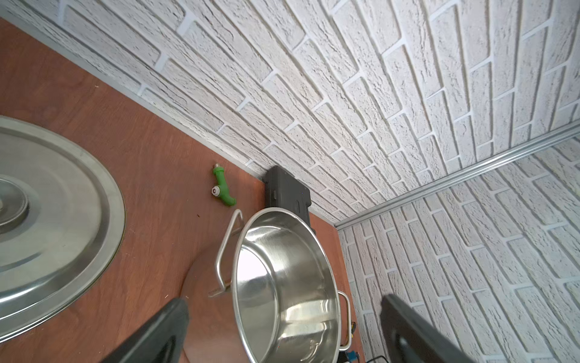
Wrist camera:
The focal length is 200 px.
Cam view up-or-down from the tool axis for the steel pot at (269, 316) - Down
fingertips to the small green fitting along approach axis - 0.36 m
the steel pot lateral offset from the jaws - Left 0.04 m
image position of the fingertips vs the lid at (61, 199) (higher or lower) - Lower
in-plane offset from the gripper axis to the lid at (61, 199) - Left 0.31 m / down 0.05 m
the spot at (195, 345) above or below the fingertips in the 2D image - Below
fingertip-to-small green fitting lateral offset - Left 0.15 m
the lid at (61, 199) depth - 0.28 m
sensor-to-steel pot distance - 0.47 m
